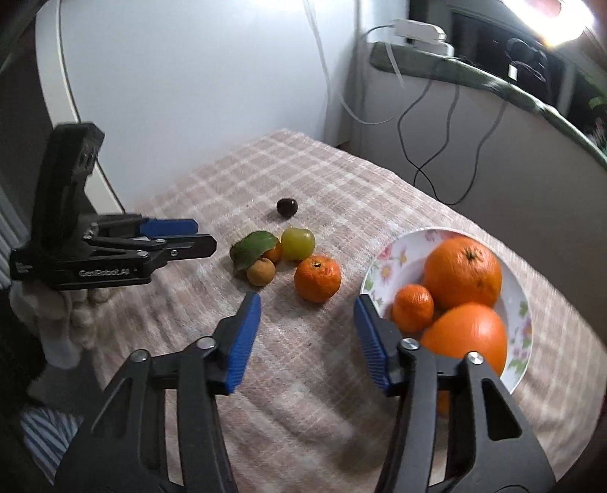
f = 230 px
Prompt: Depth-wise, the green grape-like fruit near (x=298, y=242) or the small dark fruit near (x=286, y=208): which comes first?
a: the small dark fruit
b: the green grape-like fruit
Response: b: the green grape-like fruit

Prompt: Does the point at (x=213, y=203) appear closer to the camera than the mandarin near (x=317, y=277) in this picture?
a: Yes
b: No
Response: b: No

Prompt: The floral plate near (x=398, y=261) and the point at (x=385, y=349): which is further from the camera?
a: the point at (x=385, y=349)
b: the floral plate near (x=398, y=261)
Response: b: the floral plate near (x=398, y=261)

